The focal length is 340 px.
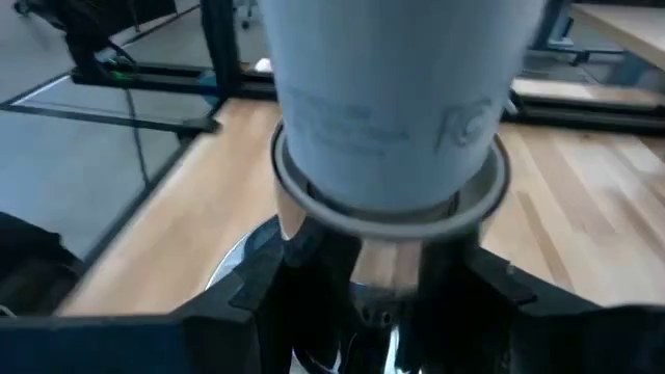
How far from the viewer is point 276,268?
2.96 inches

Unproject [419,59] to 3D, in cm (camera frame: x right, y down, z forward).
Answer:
(1.1, -1.7, 4.5)

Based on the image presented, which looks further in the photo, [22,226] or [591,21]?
[591,21]

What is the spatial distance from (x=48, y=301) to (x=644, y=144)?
0.710 meters

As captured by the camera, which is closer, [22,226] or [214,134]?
[22,226]

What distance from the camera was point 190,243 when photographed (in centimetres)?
31.5

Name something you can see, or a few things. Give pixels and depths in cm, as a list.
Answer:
- socket (390, 260): 6.3 cm

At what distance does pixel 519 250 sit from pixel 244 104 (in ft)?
1.393

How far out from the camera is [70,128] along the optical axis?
1.790 meters

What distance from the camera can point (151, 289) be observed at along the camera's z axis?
10.89 inches

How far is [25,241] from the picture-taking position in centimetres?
30.7

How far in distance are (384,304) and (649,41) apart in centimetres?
82.6

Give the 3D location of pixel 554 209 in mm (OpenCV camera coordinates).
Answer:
(241, 23, 366)

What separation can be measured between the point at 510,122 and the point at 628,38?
377 mm

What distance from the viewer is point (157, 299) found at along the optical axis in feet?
0.885

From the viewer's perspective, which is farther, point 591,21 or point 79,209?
point 79,209

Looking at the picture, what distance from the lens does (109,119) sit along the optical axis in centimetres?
185.8

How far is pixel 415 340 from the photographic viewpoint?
0.077 m
